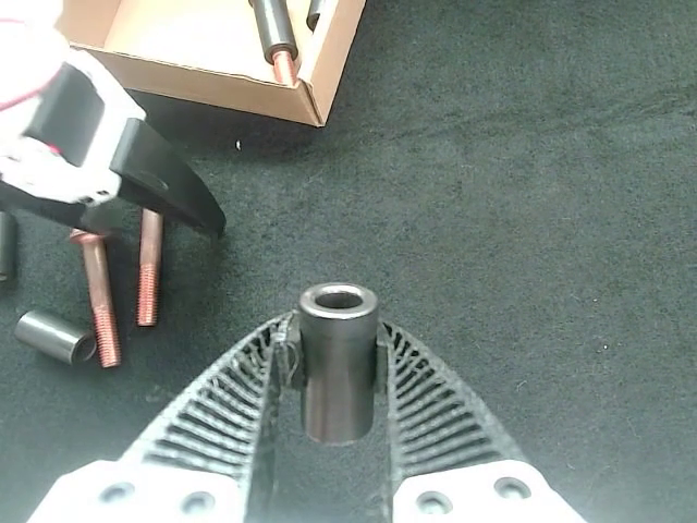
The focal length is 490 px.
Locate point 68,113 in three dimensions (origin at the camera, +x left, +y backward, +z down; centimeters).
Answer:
(9.2, -16.6, -4.7)

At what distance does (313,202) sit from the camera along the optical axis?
0.25 metres

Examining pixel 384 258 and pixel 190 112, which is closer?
pixel 384 258

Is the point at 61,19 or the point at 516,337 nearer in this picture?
the point at 516,337

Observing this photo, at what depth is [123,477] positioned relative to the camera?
0.08m

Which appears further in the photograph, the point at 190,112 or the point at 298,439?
the point at 190,112

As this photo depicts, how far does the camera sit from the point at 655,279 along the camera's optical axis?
21.4 centimetres

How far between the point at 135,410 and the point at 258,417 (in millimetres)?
175

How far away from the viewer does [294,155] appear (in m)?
0.26

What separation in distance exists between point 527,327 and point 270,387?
14.9cm

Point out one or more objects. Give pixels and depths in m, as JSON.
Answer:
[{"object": "dark sleeve", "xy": [338, 375], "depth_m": 0.122}]

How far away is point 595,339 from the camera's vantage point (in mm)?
212

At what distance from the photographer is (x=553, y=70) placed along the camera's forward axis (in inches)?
9.76

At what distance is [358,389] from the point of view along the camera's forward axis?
12.5 centimetres

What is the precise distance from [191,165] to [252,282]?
0.08 metres

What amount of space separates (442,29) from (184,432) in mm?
245

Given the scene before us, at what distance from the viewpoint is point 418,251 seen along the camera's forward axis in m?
0.24

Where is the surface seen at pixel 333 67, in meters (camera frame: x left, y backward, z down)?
(0.005, -0.250, -0.094)
